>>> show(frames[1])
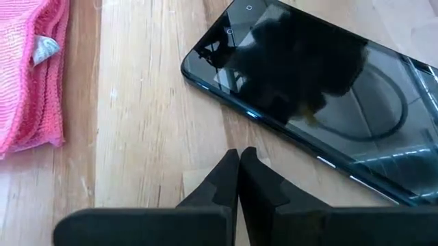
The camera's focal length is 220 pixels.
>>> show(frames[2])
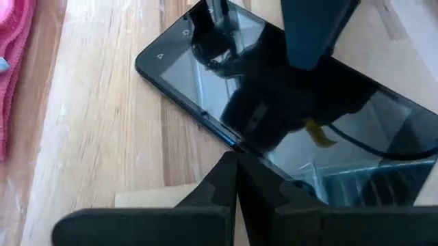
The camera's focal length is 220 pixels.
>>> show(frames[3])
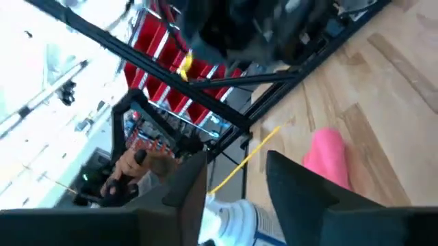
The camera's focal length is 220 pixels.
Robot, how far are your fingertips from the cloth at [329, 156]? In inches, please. 11.0
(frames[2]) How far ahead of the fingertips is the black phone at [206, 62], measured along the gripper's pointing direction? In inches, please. 1.9
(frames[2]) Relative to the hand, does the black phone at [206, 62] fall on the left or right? left
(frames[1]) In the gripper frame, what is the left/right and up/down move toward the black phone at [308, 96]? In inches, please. right: 1.6, up: 1.0
